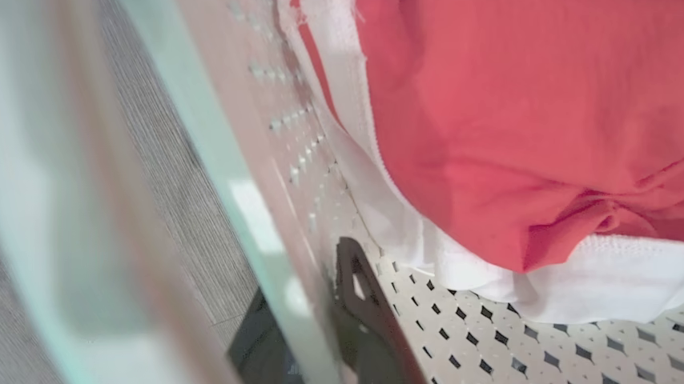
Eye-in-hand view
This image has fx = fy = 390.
I'm trying to figure out if the spot at (201, 273) or the spot at (641, 307) is closer to the camera. Which? Answer: It's the spot at (641, 307).
I'm trying to figure out if the spot at (395, 213) or the spot at (533, 26) is closer to the camera. Which? Answer: It's the spot at (533, 26).
I'm trying to figure out if the spot at (427, 41) or the spot at (188, 257) is closer to the camera. Which? Answer: It's the spot at (427, 41).
Depth to the spot at (389, 19), please. Answer: Around 10.5 centimeters.
Report the point-to-point distance between the spot at (389, 19) and the spot at (427, 41). Answer: It comes to 1.2 centimeters.
The spot at (201, 273) to the spot at (641, 307), how far? Answer: It comes to 39.7 centimeters.
